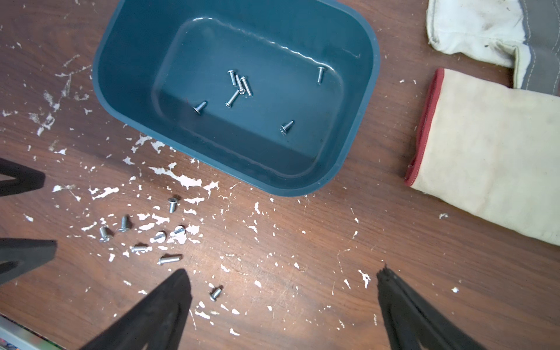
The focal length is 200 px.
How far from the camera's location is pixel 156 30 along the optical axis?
0.718ft

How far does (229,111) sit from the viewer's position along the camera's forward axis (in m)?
0.237

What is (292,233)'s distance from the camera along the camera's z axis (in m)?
0.223

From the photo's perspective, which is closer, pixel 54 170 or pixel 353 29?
pixel 353 29

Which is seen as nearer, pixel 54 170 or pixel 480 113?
pixel 480 113

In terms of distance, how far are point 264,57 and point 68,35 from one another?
0.879ft

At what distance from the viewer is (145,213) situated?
0.773 ft

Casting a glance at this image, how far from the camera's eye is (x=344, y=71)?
0.730 ft

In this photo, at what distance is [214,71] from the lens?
24.2 centimetres

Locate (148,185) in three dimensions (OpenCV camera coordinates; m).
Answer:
(-0.161, 0.017, 0.238)

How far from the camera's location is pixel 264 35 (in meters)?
0.237

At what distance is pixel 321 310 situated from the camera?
0.215m

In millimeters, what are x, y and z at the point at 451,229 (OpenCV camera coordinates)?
(185, 60, 213)

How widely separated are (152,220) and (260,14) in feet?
0.828

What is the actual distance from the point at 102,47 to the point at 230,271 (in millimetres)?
242

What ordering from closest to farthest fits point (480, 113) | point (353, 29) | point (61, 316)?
point (353, 29)
point (480, 113)
point (61, 316)

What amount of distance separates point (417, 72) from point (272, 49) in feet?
0.566

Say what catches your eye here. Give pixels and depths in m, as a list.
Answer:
- teal storage box [372,76]: 0.163 m
- desktop [302,236]: 0.222 m
